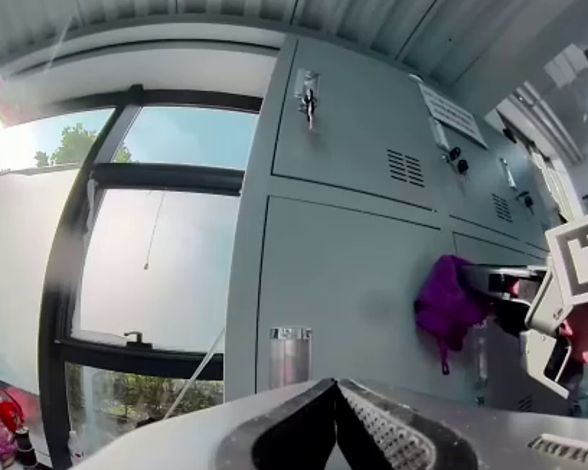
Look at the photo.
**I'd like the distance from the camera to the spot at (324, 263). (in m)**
It's roughly 0.236 metres from the lens.

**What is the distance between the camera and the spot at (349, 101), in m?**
I'd estimate 0.364 metres.

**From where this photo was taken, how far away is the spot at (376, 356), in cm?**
It's roughly 20.2 centimetres from the lens.

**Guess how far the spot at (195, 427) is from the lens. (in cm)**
Roughly 5.6 centimetres.

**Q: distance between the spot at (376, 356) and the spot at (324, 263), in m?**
~0.121 metres

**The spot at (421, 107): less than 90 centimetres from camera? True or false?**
true

